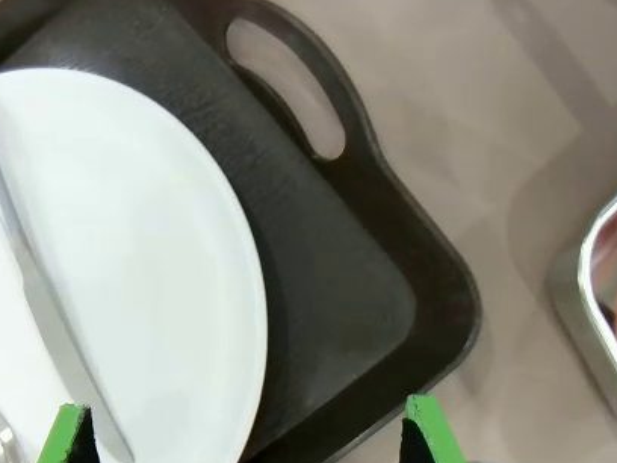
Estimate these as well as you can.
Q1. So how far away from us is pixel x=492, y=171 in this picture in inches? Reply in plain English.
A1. The camera is 10.1 inches from pixel x=492, y=171.

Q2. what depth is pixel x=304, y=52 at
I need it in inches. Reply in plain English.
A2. It's about 9.1 inches away.

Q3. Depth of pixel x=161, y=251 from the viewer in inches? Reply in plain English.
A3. I'd estimate 9.2 inches.

